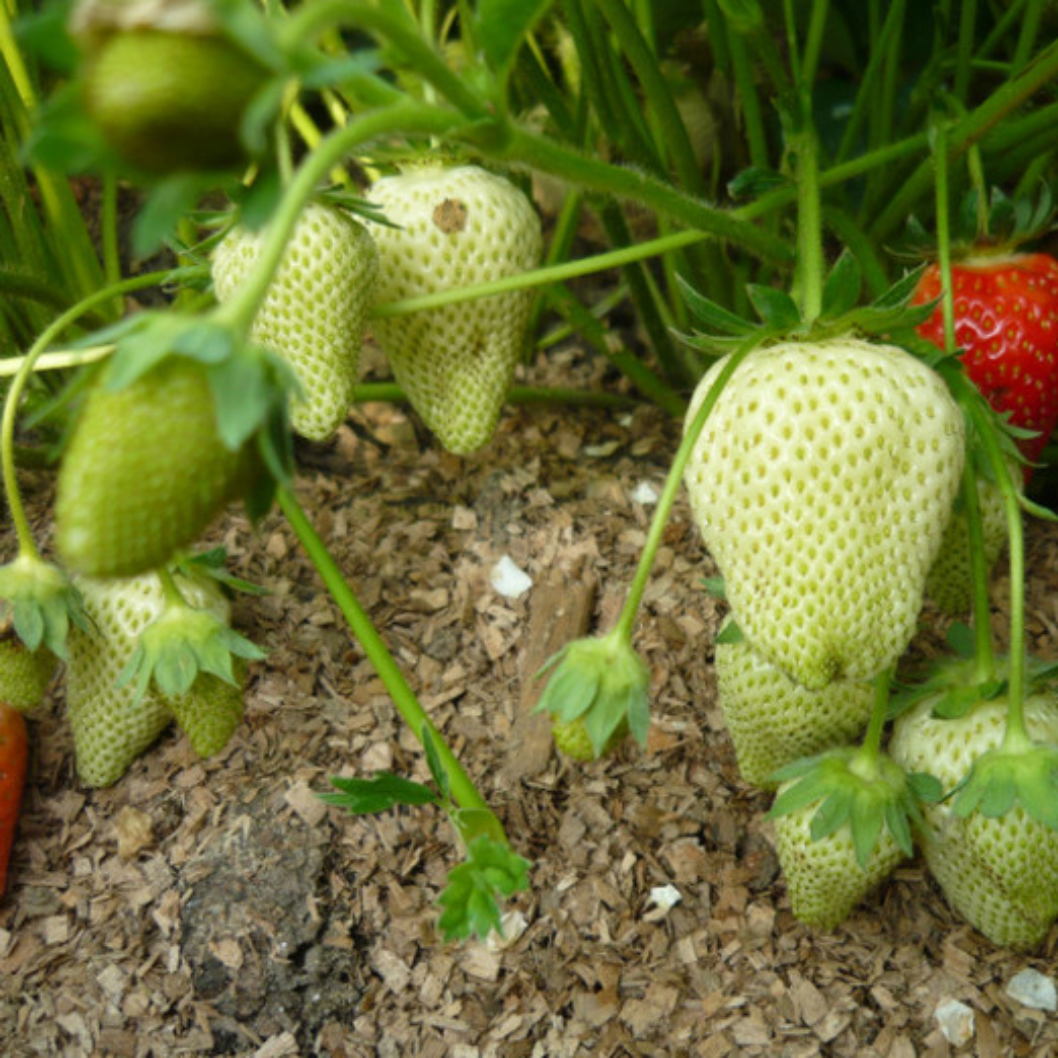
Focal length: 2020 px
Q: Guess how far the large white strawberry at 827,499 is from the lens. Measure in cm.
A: 24.7
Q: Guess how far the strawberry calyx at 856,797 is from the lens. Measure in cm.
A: 27.9
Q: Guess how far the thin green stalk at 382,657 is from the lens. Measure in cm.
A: 30.1
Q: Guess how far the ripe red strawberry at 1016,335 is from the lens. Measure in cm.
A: 31.2
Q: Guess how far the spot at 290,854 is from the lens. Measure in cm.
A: 32.0
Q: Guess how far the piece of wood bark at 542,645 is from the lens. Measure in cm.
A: 34.1
